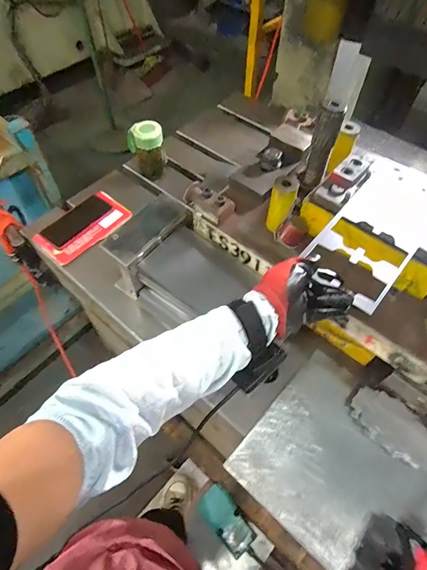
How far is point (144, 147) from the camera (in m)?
0.821
